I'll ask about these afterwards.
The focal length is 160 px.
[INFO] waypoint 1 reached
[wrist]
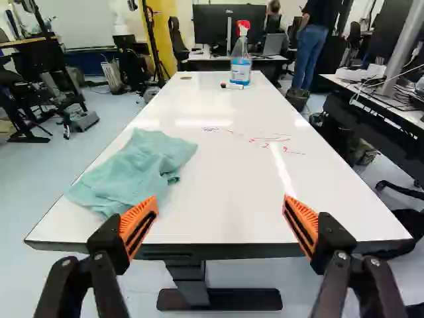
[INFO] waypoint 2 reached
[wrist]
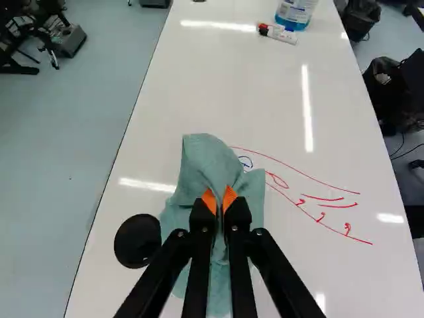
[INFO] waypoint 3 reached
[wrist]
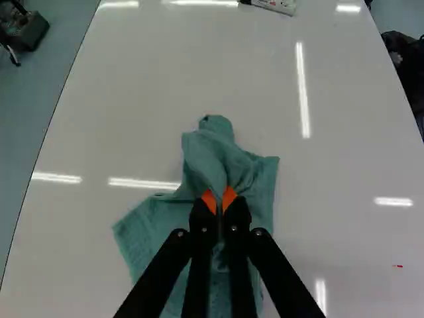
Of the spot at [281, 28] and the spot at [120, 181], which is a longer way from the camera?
The spot at [281, 28].
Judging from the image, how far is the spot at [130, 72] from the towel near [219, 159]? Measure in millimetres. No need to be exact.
Roughly 235 mm.
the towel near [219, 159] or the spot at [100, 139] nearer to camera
The towel near [219, 159].
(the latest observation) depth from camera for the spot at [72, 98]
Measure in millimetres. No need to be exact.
Roughly 260 mm.
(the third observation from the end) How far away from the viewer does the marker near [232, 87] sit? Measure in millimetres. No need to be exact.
Roughly 815 mm.
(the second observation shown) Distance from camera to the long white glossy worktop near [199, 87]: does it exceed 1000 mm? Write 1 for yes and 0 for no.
0
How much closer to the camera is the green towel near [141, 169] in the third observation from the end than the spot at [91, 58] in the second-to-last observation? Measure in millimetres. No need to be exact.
1312 mm.
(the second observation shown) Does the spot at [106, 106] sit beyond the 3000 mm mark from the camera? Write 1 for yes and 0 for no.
0
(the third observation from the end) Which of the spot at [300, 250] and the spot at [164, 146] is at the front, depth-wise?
The spot at [300, 250].
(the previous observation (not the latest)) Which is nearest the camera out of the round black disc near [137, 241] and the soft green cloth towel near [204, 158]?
The soft green cloth towel.
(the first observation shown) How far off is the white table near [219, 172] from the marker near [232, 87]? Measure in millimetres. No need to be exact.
Roughly 642 mm.
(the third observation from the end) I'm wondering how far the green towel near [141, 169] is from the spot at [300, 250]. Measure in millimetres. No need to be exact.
Roughly 305 mm.
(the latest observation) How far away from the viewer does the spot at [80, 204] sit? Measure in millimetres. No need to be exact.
Roughly 210 mm.
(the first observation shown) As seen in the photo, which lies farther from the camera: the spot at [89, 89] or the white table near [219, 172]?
The spot at [89, 89].
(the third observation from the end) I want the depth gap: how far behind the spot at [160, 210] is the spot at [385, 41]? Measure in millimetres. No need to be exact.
Roughly 432 mm.
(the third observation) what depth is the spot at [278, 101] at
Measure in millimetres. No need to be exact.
Roughly 257 mm.
